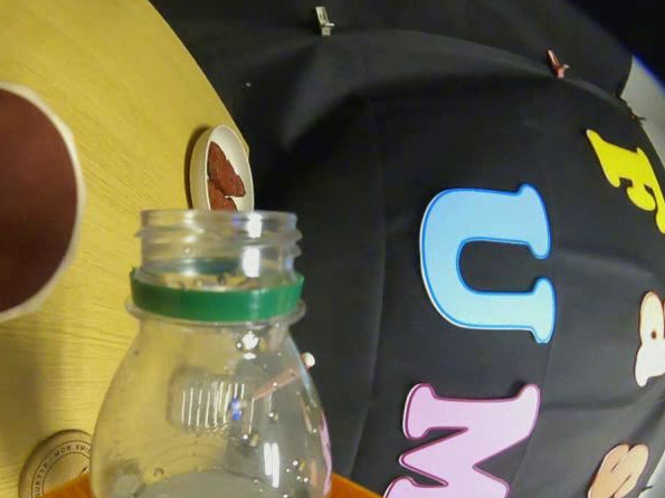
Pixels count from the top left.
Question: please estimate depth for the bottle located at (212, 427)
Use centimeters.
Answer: 7.1 cm

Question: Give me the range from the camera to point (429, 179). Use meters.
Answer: 0.699 m

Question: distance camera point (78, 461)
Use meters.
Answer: 0.187 m

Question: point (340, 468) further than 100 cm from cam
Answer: no

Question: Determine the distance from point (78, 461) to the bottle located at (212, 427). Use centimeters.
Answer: 24.7 cm

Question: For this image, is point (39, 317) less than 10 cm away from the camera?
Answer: no

